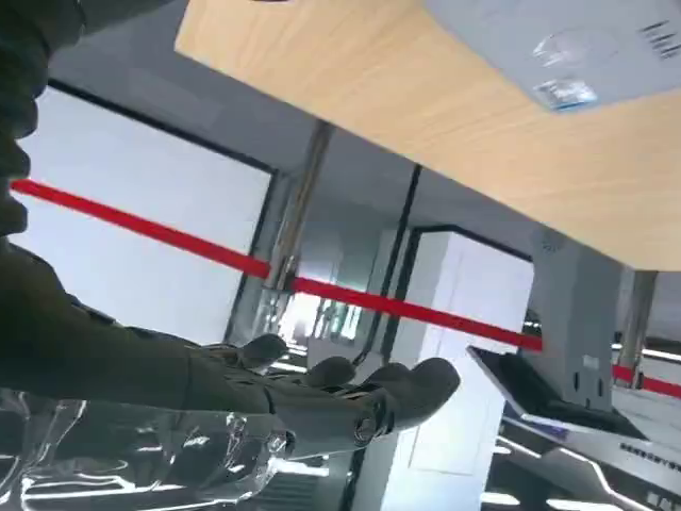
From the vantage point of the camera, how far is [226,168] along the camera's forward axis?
3200 millimetres

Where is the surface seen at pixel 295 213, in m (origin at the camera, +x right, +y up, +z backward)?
(-0.135, 0.125, -1.371)

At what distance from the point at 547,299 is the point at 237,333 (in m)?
2.226

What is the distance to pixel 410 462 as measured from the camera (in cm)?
345.2

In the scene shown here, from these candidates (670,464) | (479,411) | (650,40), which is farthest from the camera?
(670,464)

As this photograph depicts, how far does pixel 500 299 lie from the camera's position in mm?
3772

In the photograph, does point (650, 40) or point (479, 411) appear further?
point (479, 411)

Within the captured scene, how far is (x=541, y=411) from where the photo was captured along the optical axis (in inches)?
45.72

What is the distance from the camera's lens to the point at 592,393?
50.95 inches

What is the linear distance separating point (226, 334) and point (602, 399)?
2.355 metres

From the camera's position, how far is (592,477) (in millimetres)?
6685

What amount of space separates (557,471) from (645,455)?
125.5 centimetres

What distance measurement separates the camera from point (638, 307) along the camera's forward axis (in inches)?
68.68

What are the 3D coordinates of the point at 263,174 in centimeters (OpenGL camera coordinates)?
(-55.6, 58.5, -331.1)

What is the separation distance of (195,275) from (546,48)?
2968 mm

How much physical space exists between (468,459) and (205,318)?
2.374m

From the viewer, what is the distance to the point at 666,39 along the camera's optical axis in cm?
17.8

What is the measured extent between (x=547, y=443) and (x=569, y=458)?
36.3 centimetres

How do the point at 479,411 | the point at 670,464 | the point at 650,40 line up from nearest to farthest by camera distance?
the point at 650,40
the point at 479,411
the point at 670,464

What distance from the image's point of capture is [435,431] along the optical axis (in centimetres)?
354.4

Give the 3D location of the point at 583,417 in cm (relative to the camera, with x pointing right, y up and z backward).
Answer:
(65.5, -43.8, -123.3)

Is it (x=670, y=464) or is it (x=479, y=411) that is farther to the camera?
(x=670, y=464)
